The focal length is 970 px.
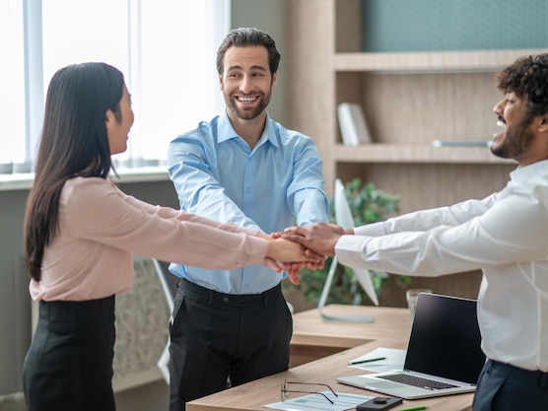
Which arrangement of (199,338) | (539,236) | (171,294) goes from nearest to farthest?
1. (539,236)
2. (199,338)
3. (171,294)

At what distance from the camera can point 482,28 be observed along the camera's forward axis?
16.7 feet

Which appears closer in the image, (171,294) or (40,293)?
(40,293)

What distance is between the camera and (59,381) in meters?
2.13

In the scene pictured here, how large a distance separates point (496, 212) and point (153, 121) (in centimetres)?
267

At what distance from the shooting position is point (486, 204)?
2.46 metres

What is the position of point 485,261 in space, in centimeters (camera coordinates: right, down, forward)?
(46, 12, 210)

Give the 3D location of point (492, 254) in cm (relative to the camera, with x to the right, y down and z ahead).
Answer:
(47, 11, 207)

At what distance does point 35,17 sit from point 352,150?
2036 millimetres

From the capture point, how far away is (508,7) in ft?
16.5

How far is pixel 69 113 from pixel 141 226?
305mm

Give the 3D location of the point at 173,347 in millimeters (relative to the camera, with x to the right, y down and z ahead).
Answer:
(-302, 429, 2937)

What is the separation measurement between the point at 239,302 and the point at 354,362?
0.42 metres

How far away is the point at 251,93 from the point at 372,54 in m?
2.28

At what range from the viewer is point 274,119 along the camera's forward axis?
5325 millimetres

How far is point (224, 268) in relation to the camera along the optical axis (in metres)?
2.44

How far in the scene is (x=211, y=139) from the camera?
304 centimetres

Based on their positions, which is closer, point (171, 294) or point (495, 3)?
point (171, 294)

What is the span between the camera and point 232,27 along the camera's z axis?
4956 millimetres

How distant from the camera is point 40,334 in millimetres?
2168

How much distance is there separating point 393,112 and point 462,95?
417mm

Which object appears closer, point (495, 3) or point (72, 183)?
point (72, 183)

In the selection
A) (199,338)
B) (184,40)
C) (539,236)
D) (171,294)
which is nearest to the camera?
(539,236)
